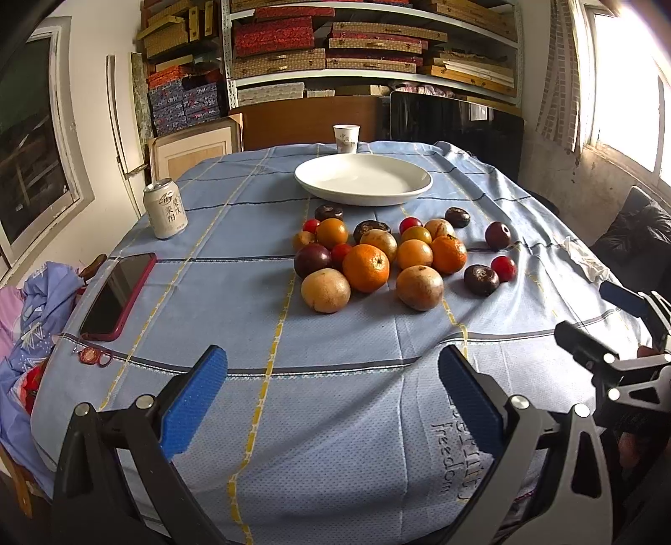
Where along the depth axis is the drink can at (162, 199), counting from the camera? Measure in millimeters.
Depth: 324 mm.
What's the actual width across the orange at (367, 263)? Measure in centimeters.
Somewhere near 4.4 cm.
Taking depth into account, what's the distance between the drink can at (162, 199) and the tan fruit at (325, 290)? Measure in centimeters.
I get 30.4 cm.
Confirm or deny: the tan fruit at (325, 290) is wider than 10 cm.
no
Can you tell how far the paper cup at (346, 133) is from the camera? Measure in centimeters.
Roughly 61.6 cm.
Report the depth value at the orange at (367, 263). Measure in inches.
Estimated at 9.4 in.
